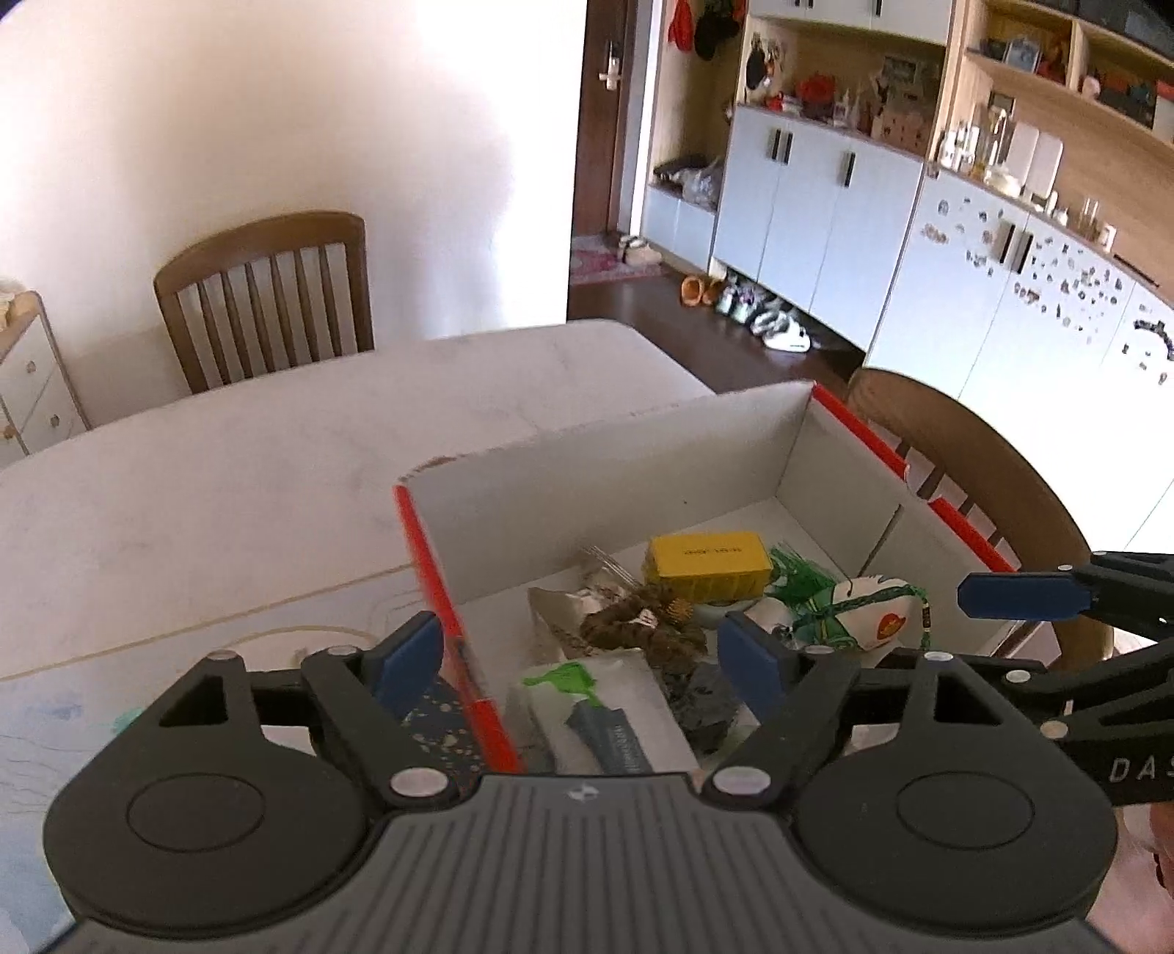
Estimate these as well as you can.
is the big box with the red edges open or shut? it's open at the top, so you can see the things inside.
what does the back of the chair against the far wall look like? it has a row of upright wooden slats under a curved top rail.
Compute the depth of the table at [282, 489] in camera coordinates. I need it in inches. 15.4 inches
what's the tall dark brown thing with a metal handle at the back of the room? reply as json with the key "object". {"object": "door"}
